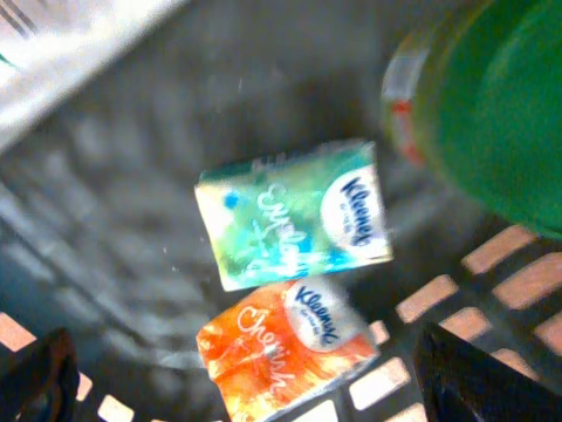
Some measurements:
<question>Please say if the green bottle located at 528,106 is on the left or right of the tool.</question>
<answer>right</answer>
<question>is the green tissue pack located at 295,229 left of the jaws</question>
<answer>no</answer>
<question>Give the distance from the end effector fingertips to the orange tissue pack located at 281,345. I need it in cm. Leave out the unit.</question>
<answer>8.3</answer>
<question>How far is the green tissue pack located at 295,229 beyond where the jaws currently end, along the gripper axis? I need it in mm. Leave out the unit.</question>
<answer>67</answer>
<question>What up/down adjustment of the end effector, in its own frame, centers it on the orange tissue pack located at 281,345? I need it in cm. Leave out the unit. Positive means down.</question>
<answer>5.8</answer>
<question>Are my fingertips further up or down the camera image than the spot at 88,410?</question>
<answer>up</answer>
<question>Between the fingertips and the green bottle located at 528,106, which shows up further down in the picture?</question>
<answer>the fingertips</answer>
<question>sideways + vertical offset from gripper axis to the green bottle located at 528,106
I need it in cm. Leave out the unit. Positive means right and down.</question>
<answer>(6.4, -5.6)</answer>
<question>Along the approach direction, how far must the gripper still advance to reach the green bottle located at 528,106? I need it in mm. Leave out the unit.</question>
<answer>16</answer>
